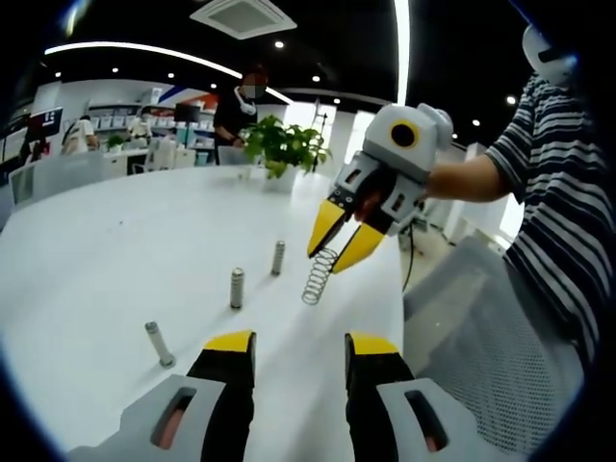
In this image, the depth of the pins @ 238,287 is roughly two hundred twenty millimetres.
Of the spot at pixel 201,96 and the spot at pixel 352,276, the one farther from the camera is the spot at pixel 201,96.
The spot at pixel 392,229 appears at a camera distance of one hundred sixty-five millimetres.
The spot at pixel 327,406 sits one hundred forty millimetres from the camera.
